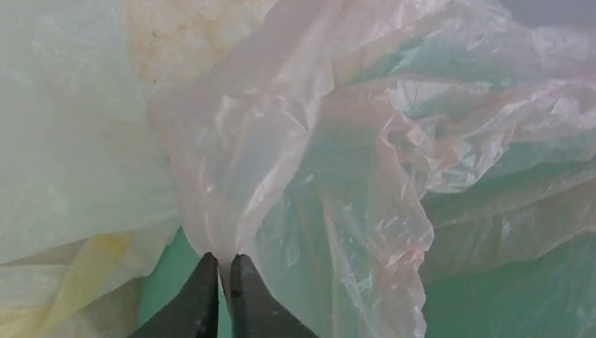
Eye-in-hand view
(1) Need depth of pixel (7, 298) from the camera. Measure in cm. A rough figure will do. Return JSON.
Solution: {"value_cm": 31}
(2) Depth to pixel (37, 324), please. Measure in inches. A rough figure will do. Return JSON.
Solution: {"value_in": 13}
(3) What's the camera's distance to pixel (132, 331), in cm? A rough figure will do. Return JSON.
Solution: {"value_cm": 8}
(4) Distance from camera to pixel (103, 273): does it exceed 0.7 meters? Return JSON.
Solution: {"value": false}
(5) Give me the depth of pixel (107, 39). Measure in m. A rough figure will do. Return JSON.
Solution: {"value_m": 0.28}
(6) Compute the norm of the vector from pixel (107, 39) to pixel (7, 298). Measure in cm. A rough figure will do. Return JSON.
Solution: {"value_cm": 18}
